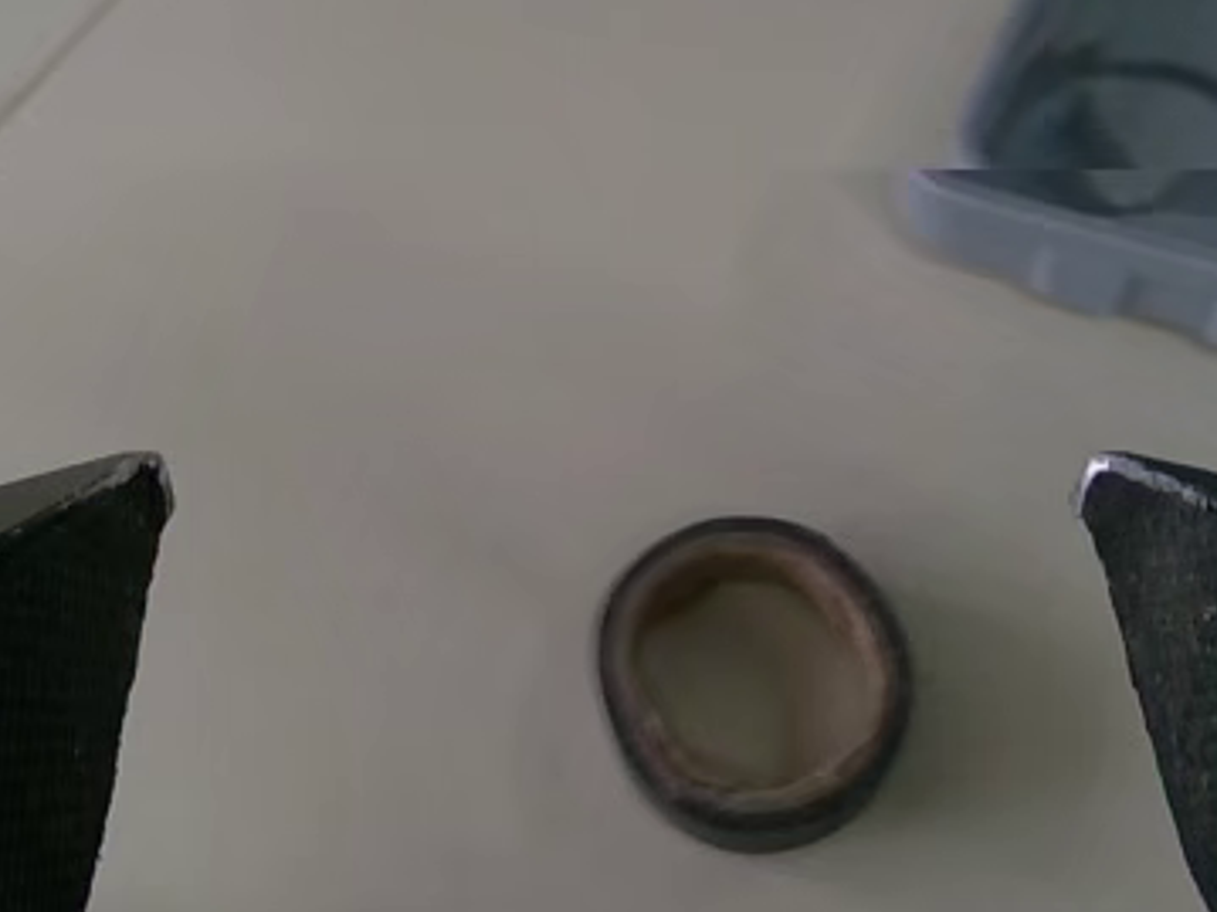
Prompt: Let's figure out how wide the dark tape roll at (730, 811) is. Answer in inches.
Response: 1.6 inches.

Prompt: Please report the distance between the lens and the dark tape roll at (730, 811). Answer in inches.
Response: 6.6 inches.

